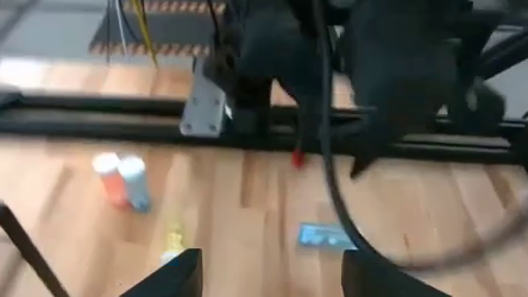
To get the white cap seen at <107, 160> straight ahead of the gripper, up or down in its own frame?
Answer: Down
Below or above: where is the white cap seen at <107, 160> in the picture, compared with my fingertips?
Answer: Above
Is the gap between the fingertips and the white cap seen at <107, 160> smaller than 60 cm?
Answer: Yes
